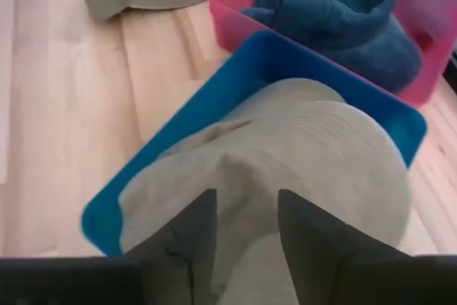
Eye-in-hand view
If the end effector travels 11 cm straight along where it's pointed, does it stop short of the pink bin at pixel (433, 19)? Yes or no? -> Yes.
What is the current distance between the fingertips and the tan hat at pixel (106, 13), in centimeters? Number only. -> 35.8
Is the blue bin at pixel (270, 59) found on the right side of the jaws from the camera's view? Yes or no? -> Yes.
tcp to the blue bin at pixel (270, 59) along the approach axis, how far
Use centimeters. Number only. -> 22.1
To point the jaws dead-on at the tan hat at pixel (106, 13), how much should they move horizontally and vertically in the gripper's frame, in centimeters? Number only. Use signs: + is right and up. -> (-16.6, 10.3)
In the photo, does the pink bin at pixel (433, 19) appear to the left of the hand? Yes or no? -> No.
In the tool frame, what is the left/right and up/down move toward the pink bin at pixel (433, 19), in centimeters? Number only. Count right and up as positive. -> (24.4, 9.3)
